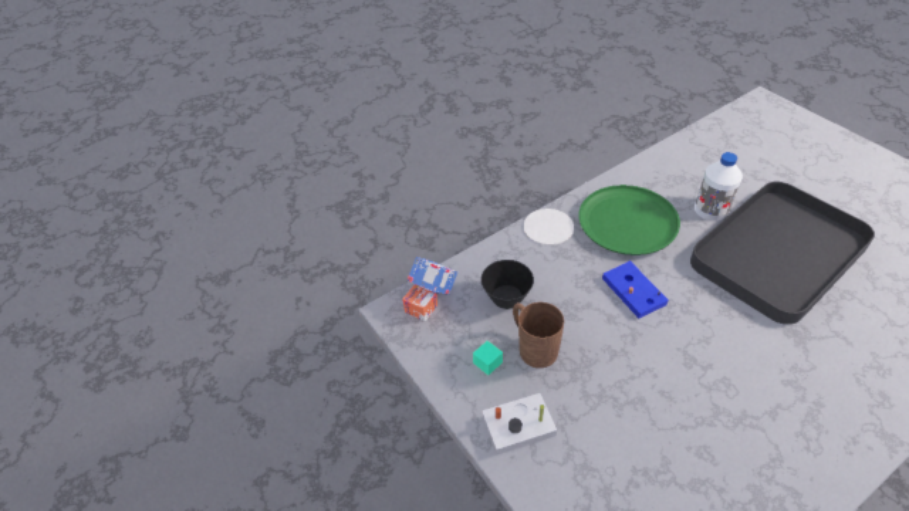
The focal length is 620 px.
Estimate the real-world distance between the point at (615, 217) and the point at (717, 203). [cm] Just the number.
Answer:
20.3
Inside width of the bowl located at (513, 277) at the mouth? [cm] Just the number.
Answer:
9.6
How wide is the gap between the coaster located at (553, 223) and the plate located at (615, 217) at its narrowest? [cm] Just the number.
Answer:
1.5
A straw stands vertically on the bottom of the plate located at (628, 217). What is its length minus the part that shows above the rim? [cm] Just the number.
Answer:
1.5
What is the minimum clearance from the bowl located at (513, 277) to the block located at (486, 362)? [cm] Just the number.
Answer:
8.1
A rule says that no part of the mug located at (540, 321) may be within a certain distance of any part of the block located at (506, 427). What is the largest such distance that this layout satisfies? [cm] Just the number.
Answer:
5.8
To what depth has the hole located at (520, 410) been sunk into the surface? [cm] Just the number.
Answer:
0.5
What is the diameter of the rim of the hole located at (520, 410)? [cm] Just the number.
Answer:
2.4
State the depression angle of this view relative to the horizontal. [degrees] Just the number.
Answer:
48
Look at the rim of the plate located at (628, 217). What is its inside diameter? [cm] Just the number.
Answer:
19.8
